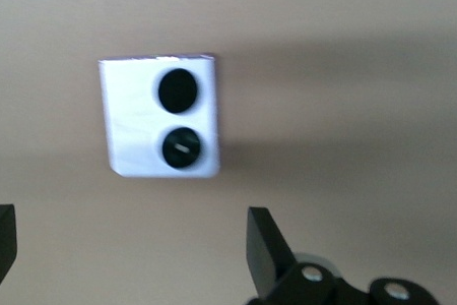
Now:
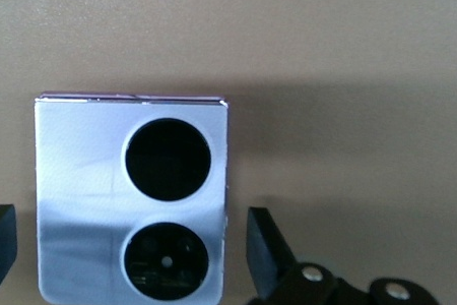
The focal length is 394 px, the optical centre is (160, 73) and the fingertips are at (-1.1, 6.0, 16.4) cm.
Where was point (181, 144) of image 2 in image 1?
[186, 82]
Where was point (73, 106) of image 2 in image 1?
[121, 64]
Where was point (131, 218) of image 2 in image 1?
[160, 125]
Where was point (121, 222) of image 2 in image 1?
[155, 127]
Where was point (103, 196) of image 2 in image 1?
[144, 114]
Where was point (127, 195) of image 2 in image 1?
[157, 113]
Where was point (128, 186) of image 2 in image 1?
[157, 108]
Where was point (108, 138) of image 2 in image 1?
[143, 82]
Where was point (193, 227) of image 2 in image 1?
[196, 128]
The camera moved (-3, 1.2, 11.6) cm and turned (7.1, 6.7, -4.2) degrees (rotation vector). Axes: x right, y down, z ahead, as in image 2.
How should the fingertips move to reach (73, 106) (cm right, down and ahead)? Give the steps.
In image 1: (121, 64)
Lens distortion: small
With the camera's turn undone = (121, 64) rotated by (-7.1, -6.7, 4.2) degrees = (72, 109)
Shift in y = 109 - 106 = 3 px, too small to triangulate
Estimated depth: about 14.9 cm
Right of the camera = (x - centre x) * depth / focal length = (73 - 160) * 14.9 / 394 = -3.3 cm
Down from the camera = (y - centre y) * depth / focal length = (106 - 73) * 14.9 / 394 = 1.2 cm
From the fingertips = (right, down, depth) - fingertips = (-3.3, 1.2, 14.9) - (-1.1, 6.0, 16.4) = (-2.2, -4.8, -1.5) cm
If I closed now, would that point be between the fingertips? no
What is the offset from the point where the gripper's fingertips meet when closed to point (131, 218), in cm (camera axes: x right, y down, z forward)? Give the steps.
In image 1: (160, 125)
Lens distortion: small
With the camera's turn undone = (160, 125) rotated by (-7.1, -6.7, 4.2) degrees = (107, 174)
Shift in y = 174 - 218 = -44 px
Pixels from centre = 174 - 73 = 101 px
Depth = (focal length * move down - pixels from centre * move ahead) / shift = (394 * 1.2 - 101 * 11.6) / (-44) = (472.8 - 1171.6) / (-44) = -698.8 / (-44) = 15.9 cm
Right of the camera = (x - centre x) * depth / focal length = (131 - 160) * 15.9 / 394 = -1.2 cm
Down from the camera = (y - centre y) * depth / focal length = (218 - 73) * 15.9 / 394 = 5.9 cm
From the fingertips = (right, down, depth) - fingertips = (-1.2, 5.9, 15.9) - (-1.1, 6.0, 16.4) = (-0.1, -0.1, -0.5) cm
If I closed now, would that point be between the fingertips? yes
